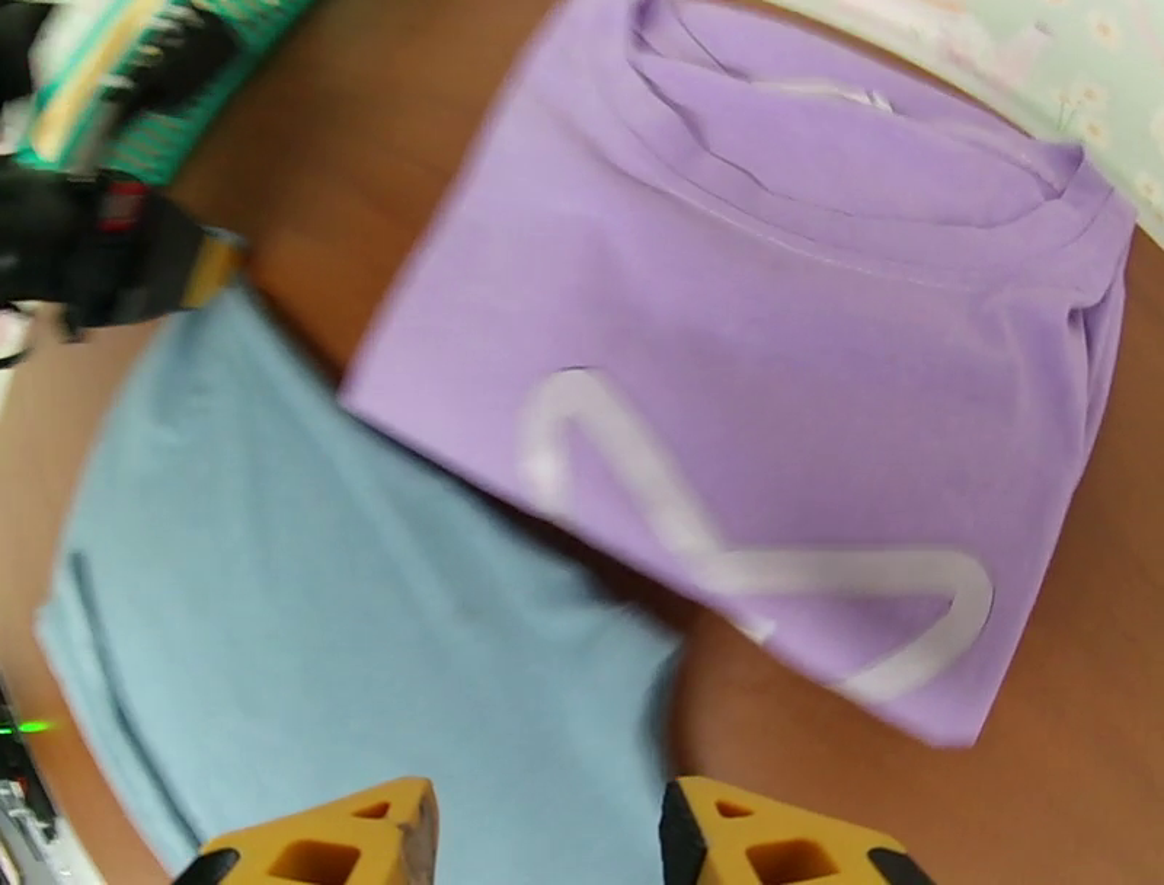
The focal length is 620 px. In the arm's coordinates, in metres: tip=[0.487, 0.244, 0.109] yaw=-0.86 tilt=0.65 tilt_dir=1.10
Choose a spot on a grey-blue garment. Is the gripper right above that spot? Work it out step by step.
Grey-blue garment: at (364, 612)
Where the gripper would land: (662, 680)
Offset right in the image ≈ -0.108 m
Offset up in the image ≈ 0.017 m
Image right, in the arm's axes = (cos(yaw), sin(yaw)) = (cos(-0.86), sin(-0.86)) = (0.652, -0.758)
Image up, in the arm's axes = (-sin(yaw), cos(yaw)) = (0.758, 0.652)
Move = offset right × image right + offset up × image up = -0.108 × (0.652, -0.758) + 0.017 × (0.758, 0.652) = (-0.058, 0.093) m
Target = tip + move = (0.487, 0.244) + (-0.058, 0.093) = (0.429, 0.337) m
Length of the move = √((-0.058)² + 0.093²) = 0.110 m
Lined up (within 0.02 m)? 0.110 ≥ 0.02, so no
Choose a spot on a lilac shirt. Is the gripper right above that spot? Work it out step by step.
Lilac shirt: at (815, 364)
Where the gripper would land: (662, 680)
Offset right in the image ≈ 0.045 m
Offset up in the image ≈ 0.081 m
Image right, in the arm's axes = (cos(yaw), sin(yaw)) = (cos(-0.86), sin(-0.86)) = (0.652, -0.758)
Image up, in the arm's axes = (-sin(yaw), cos(yaw)) = (0.758, 0.652)
Move = offset right × image right + offset up × image up = 0.045 × (0.652, -0.758) + 0.081 × (0.758, 0.652) = (0.091, 0.019) m
Target = tip + move = (0.487, 0.244) + (0.091, 0.019) = (0.578, 0.263) m
Length of the move = √(0.091² + 0.019²) = 0.093 m
Lined up (within 0.02 m)? 0.093 ≥ 0.02, so no
